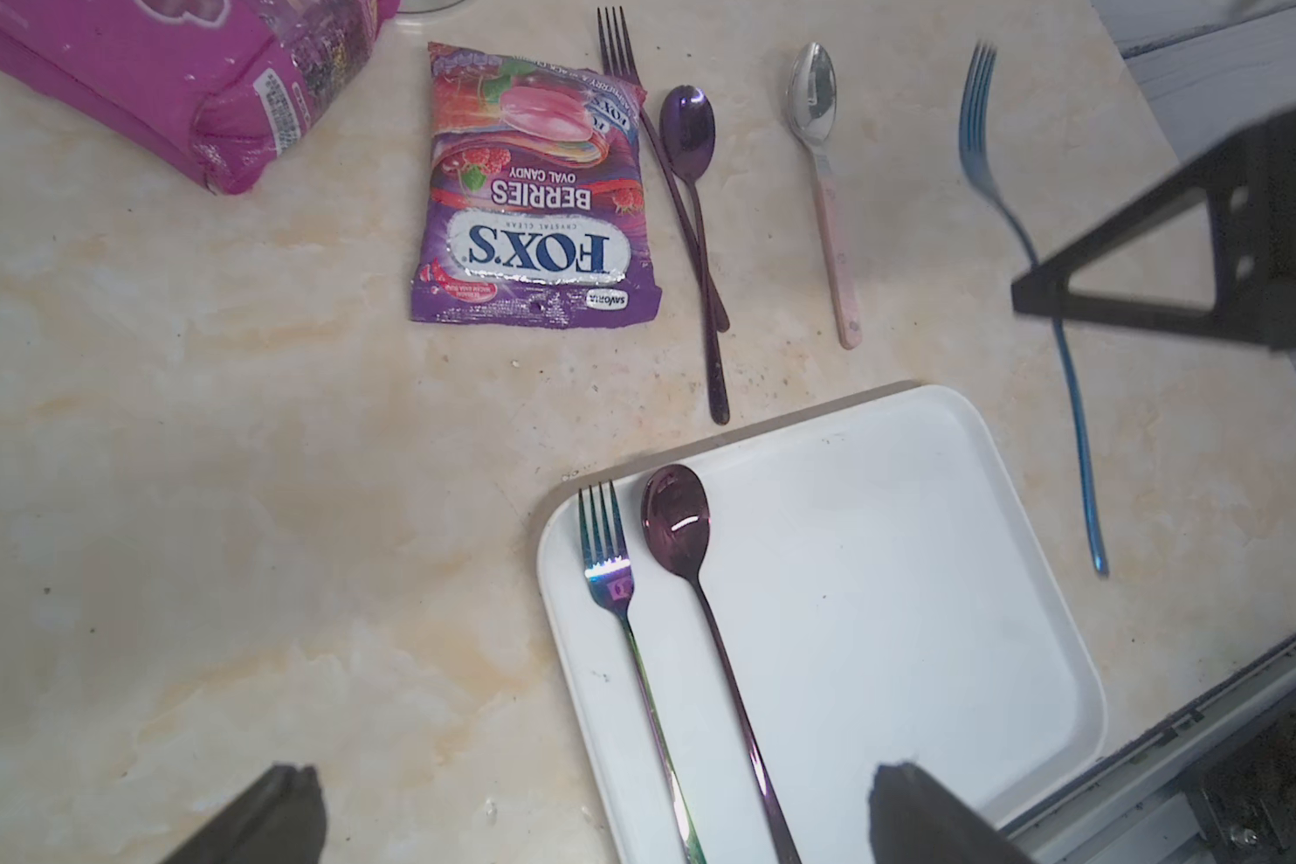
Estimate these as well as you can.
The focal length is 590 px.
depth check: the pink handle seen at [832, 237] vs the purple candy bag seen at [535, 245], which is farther The pink handle.
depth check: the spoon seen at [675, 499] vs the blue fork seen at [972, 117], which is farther The blue fork.
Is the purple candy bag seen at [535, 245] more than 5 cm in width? Yes.
